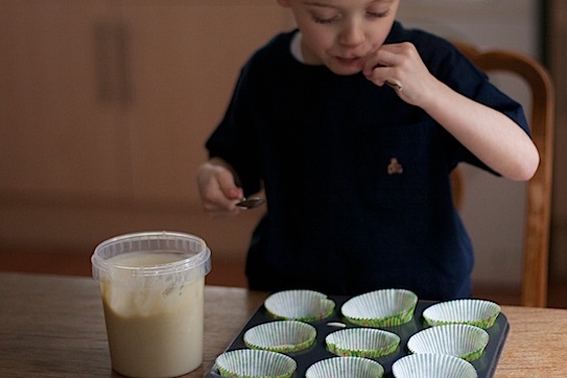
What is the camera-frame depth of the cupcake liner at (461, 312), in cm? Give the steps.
Edges: (423, 311), (499, 315)
Real span parallel to the image plane ≈ 7.0 cm
Apparent span = √((499 − 423)² + (315 − 311)²) = 76 px
Focal length ≈ 1370 px
Depth = focal length × real span / apparent span = 1370 × 7.0 / 76 = 126.2 cm
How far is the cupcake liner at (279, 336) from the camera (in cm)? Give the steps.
Edges: (243, 336), (316, 336)
Real span parallel to the image plane ≈ 6.6 cm
Apparent span = 316 − 243 = 73 px
Depth = focal length × real span / apparent span = 1370 × 6.6 / 73 = 123.9 cm
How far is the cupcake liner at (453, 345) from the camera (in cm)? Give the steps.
Edges: (412, 336), (486, 346)
Real span parallel to the image plane ≈ 6.6 cm
Apparent span = √((486 − 412)² + (346 − 336)²) = 75 px
Depth = focal length × real span / apparent span = 1370 × 6.6 / 75 = 120.6 cm
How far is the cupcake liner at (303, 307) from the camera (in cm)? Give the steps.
Edges: (264, 301), (334, 309)
Real span parallel to the image plane ≈ 6.7 cm
Apparent span = √((334 − 264)² + (309 − 301)²) = 70 px
Depth = focal length × real span / apparent span = 1370 × 6.7 / 70 = 131.1 cm
